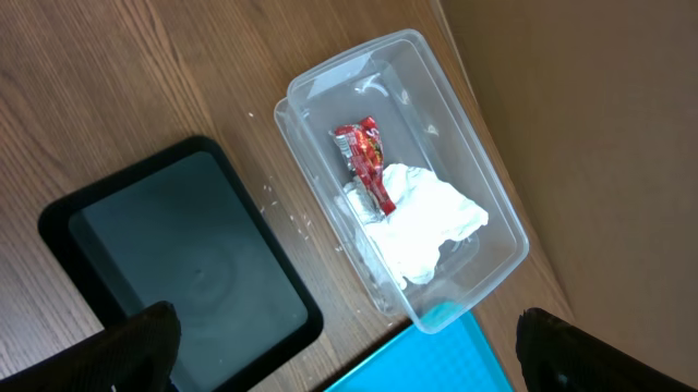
How far should the end effector advance along its axis to be level with the red wrapper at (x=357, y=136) in inches? Return JSON.
Answer:
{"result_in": 15.0}
Relative to my fingertips, how far to the side is the red wrapper in inches? Return JSON. Count left as positive.
Answer:
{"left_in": -0.3}
